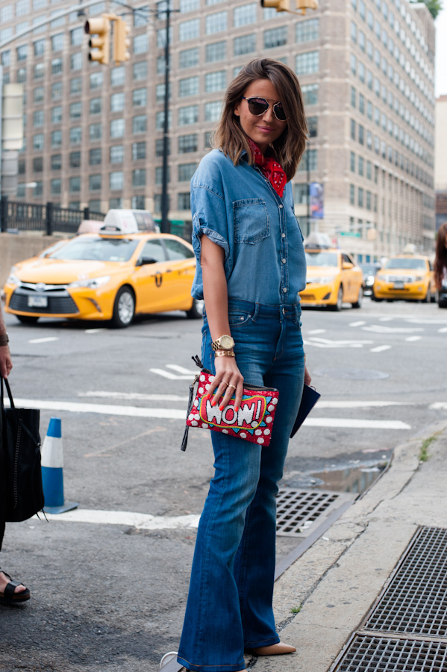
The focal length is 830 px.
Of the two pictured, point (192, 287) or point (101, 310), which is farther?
point (101, 310)

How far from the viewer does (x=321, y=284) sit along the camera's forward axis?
19.9m

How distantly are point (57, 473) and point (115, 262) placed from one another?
9.40 metres

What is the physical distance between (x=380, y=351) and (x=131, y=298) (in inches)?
168

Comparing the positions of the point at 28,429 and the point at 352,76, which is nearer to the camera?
the point at 28,429

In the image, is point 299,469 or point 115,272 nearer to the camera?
point 299,469

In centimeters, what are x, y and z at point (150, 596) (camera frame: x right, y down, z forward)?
(-31, 110, 352)

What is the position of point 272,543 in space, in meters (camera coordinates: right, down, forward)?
(0.17, 0.71, 2.85)

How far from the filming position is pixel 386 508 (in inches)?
181

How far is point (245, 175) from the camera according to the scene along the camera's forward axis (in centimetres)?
267

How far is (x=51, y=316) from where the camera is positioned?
13.1m

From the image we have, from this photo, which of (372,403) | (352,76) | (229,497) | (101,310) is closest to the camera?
(229,497)

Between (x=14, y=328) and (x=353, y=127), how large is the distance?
6424cm

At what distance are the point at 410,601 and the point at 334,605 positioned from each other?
319 mm

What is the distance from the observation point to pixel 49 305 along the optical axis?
1296 cm

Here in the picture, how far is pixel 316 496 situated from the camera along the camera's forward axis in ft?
17.0

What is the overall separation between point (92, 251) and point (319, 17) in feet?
200

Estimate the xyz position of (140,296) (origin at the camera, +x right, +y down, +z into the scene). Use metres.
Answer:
(-1.40, -0.66, 14.06)

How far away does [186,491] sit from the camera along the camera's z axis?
5204 mm

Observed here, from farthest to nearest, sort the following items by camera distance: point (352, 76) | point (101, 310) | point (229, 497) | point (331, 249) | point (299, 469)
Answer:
point (352, 76)
point (331, 249)
point (101, 310)
point (299, 469)
point (229, 497)

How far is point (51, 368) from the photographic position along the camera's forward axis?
954cm

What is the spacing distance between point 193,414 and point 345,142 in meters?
71.2

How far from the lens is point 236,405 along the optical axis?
2.53 meters
